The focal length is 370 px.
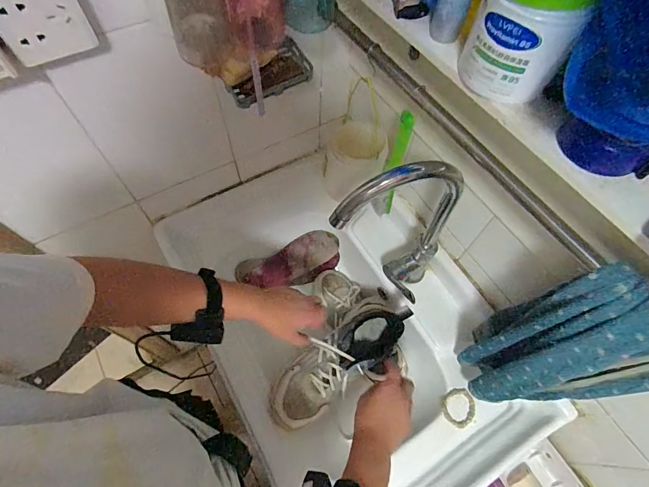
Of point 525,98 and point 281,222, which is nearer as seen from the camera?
point 525,98

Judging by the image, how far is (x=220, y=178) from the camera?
741 mm

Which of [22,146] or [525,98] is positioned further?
[22,146]

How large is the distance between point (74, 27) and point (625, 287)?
0.620 meters

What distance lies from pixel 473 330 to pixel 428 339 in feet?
0.268

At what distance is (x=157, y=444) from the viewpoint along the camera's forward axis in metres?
0.356

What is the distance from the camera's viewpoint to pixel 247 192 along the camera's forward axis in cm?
78.7

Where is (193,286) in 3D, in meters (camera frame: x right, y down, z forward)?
(-0.162, 0.053, 0.454)

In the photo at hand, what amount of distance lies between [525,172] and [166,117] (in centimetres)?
54.9

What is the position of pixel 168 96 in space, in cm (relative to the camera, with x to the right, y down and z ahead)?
(-23.9, -22.5, 56.5)

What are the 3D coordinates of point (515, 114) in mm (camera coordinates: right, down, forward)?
(184, -125, 356)

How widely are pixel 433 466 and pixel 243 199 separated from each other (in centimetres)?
60.5

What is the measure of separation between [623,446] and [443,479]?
0.264m

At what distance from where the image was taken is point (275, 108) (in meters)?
0.679

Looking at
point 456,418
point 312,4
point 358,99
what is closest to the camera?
point 312,4

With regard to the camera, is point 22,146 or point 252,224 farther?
point 252,224

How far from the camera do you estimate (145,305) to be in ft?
1.377

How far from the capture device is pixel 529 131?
356 mm

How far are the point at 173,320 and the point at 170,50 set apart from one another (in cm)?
35.7

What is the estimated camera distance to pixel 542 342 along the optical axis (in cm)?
44.2

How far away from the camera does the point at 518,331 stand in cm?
48.4

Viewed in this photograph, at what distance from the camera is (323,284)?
31.80 inches

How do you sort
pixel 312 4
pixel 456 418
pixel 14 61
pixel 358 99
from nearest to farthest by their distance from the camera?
pixel 14 61
pixel 312 4
pixel 456 418
pixel 358 99
